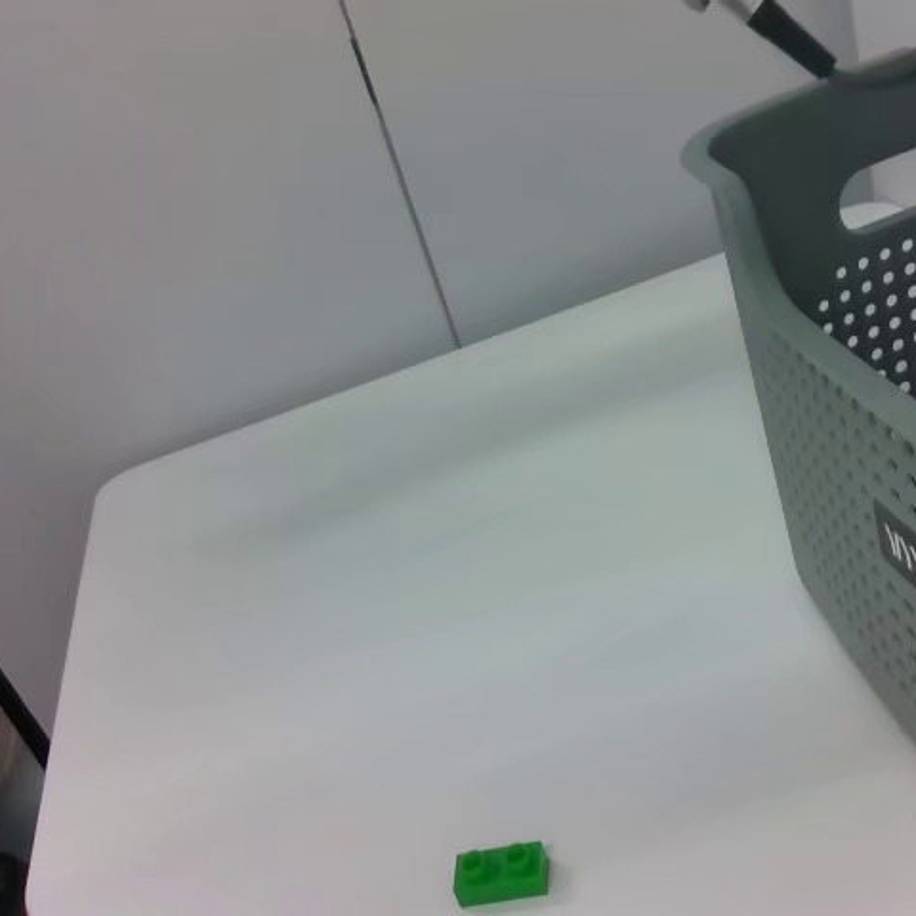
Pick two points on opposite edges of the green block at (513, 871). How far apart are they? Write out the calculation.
Real size: about 3.3 cm
Edge pixels: (456, 881), (550, 866)
Size in pixels = sqrt((550 - 456)^2 + (881 - 866)^2) = 95 px
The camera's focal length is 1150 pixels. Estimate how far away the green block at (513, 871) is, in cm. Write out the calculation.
Depth = focal length * real size / size in pixels = 1150 * 3.3 / 95 = 39.9 cm
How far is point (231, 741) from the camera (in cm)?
51.4
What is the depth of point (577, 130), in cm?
79.7
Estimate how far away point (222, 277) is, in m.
0.777
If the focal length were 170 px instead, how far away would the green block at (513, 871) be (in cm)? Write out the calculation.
Depth = focal length * real size / size in pixels = 170 * 3.3 / 95 = 5.9 cm
